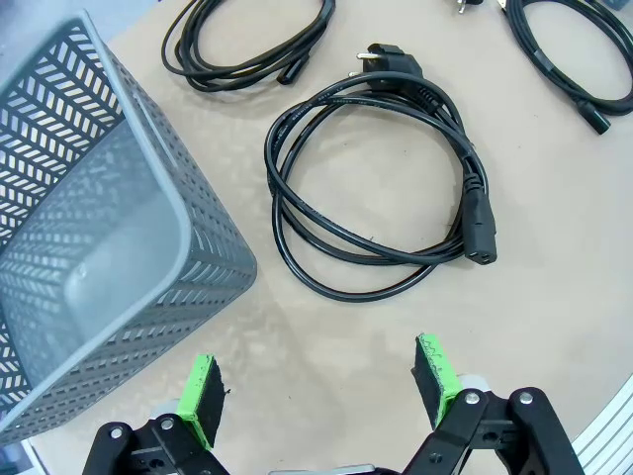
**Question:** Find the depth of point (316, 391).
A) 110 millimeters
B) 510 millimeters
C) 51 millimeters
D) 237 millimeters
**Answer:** D)

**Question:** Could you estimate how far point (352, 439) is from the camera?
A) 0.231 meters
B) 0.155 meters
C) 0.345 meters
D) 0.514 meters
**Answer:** A)

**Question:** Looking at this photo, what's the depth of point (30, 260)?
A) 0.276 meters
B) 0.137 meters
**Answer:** A)

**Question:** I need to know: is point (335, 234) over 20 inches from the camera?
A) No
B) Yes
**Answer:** A)

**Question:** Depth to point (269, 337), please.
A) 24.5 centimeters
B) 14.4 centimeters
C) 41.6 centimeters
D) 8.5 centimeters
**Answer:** A)

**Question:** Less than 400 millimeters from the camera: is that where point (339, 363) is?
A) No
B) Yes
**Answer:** B)

